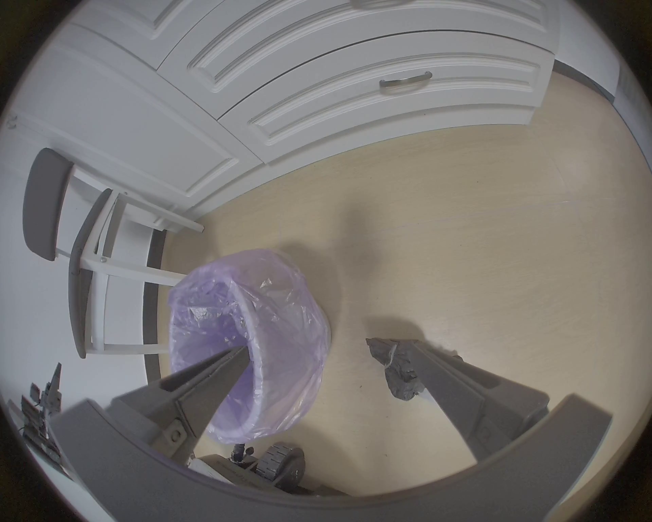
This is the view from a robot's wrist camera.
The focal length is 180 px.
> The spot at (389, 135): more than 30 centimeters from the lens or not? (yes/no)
yes
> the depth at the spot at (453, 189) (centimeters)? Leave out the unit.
31.6
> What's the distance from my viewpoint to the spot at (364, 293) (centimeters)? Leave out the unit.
35.4
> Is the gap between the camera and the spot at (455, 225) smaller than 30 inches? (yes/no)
yes
